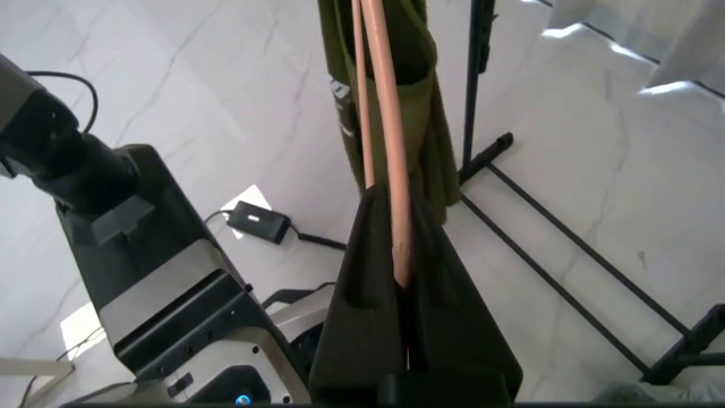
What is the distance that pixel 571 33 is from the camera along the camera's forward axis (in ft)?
4.429

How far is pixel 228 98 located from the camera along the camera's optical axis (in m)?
1.583

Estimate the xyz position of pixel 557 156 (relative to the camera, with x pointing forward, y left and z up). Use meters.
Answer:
(1.163, -0.635, 0.151)

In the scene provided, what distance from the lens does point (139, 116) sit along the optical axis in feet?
5.394

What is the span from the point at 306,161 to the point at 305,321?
66.2cm

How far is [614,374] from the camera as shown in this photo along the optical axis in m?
0.892

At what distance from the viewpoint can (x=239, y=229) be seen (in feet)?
4.136

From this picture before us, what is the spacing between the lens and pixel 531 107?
4.131ft

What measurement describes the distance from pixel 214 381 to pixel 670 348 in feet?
3.495

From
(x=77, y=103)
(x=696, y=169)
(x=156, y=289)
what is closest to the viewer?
(x=156, y=289)

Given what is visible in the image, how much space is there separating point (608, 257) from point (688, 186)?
12.86 inches

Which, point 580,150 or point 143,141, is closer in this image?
point 580,150

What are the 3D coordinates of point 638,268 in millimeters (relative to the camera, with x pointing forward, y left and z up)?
(978, -758, -174)

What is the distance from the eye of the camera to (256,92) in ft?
5.137

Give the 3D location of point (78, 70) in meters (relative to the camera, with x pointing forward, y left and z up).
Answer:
(1.891, 1.469, 0.698)

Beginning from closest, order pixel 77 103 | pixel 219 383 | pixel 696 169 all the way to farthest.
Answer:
1. pixel 219 383
2. pixel 696 169
3. pixel 77 103

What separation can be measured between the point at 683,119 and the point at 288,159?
1.308m

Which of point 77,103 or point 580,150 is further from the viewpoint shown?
point 77,103

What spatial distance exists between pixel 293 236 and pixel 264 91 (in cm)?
69.8

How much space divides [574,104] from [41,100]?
1.378m

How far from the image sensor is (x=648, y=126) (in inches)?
44.77

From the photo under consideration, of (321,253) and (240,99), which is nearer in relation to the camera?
(321,253)

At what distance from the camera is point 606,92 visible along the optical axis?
1.218 metres
